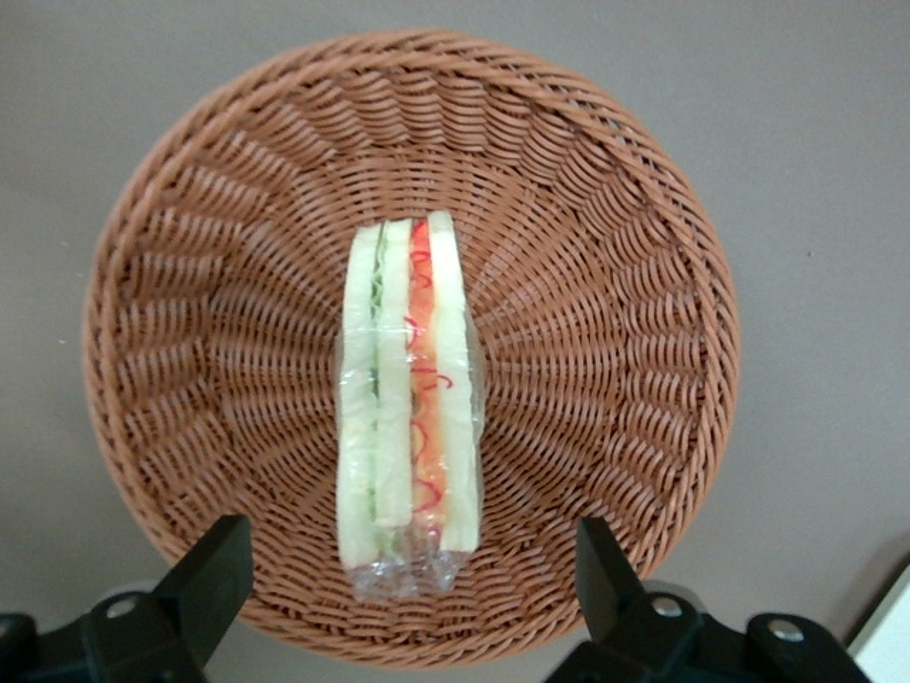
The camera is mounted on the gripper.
how far should the hand go to the side and up or down to be in front of the basket at (x=613, y=285)
A rough figure will do.
Answer: right by 9 cm; up by 6 cm
relative position of the sandwich at (x=405, y=411) wrt fingertips in gripper coords
A rough figure will do.
Answer: left by 1 cm; up by 2 cm; forward by 4 cm
how far ahead of the gripper tips is the basket at (x=613, y=285) along its axis
A rough figure will do.
Answer: approx. 13 cm
